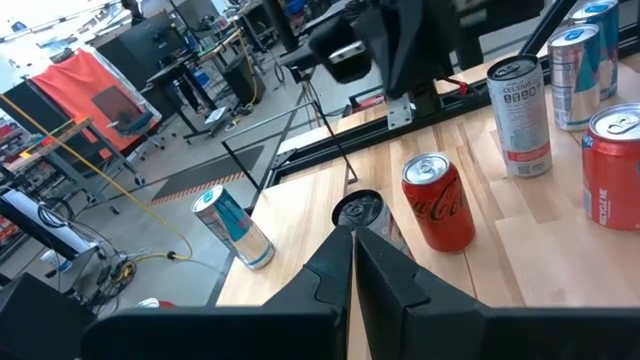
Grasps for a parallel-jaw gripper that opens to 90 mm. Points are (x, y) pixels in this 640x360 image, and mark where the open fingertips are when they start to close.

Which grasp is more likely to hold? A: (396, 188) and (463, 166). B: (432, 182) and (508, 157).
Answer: A

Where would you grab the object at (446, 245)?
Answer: [[397, 199], [469, 175]]

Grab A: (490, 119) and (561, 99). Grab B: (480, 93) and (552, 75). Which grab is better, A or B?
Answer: B

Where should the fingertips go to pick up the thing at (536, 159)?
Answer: [[481, 98], [553, 81]]

